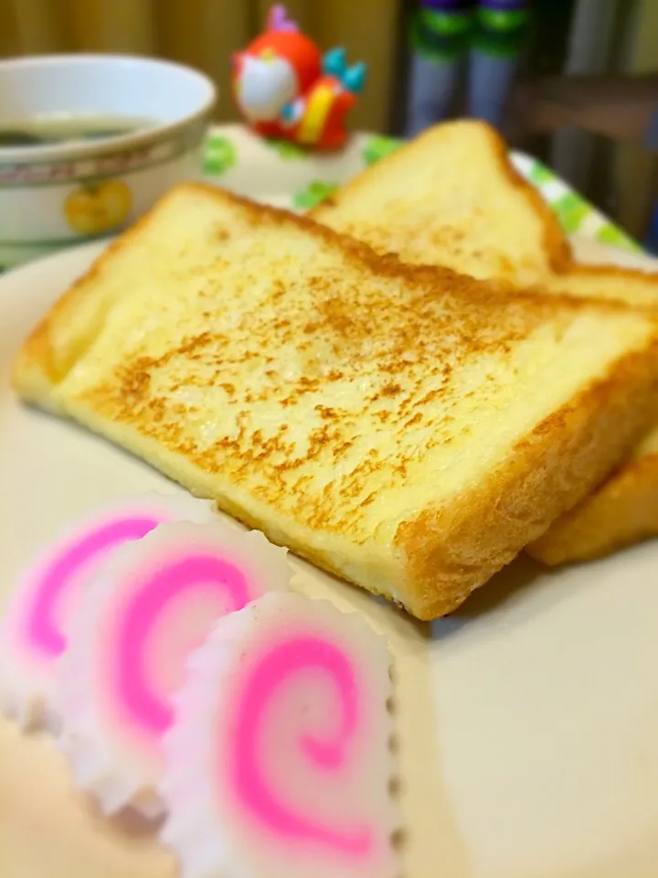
What depth does the camera see the white kamaboko slice at column 151, row 647 at?
=> Approximately 18 centimeters
